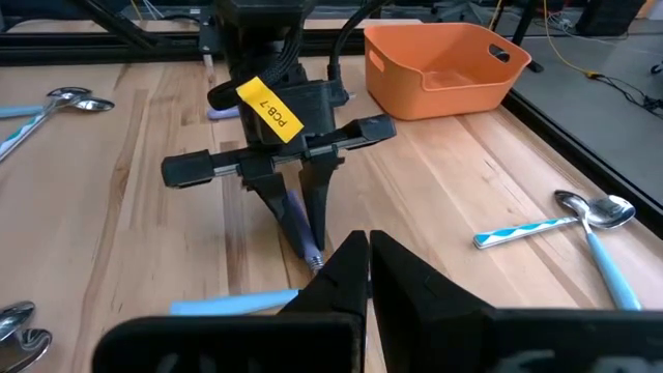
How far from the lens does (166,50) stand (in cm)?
50.0

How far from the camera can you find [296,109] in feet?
0.740

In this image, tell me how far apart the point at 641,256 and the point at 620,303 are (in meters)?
0.078

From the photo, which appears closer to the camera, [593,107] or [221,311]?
[221,311]

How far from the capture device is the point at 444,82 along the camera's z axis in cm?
53.0

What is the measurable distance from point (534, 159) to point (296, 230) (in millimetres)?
312

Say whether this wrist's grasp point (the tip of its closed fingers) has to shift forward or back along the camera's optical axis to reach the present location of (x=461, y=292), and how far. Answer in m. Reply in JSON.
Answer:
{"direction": "back", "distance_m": 0.044}

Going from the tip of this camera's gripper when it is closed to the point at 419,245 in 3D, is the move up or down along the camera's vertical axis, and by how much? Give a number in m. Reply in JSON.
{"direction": "down", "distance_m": 0.033}

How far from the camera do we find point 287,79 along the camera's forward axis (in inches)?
9.24

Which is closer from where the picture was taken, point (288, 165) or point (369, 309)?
point (369, 309)

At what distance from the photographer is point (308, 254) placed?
0.888 feet

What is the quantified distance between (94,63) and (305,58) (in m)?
0.312

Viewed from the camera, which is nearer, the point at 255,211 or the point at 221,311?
the point at 221,311

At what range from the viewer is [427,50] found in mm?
521

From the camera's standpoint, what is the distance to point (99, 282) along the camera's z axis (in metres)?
0.245

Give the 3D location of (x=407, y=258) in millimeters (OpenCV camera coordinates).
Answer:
(17, 17, 82)

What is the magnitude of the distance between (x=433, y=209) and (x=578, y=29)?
173.64 inches

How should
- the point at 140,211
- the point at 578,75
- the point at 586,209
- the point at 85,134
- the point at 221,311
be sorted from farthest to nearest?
1. the point at 578,75
2. the point at 85,134
3. the point at 586,209
4. the point at 140,211
5. the point at 221,311

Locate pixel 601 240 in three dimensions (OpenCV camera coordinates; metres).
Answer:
(0.253, 0.052, 0.319)

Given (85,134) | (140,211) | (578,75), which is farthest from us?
(578,75)

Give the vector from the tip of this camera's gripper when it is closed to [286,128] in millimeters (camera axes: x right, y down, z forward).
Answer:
(-43, -55, 101)

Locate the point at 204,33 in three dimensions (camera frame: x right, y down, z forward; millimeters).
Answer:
(-212, -244, 530)

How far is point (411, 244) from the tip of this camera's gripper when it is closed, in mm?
199

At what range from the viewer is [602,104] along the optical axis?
245.6cm

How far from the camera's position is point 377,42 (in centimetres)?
48.3

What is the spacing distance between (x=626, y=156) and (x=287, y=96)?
248.3 centimetres

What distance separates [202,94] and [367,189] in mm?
267
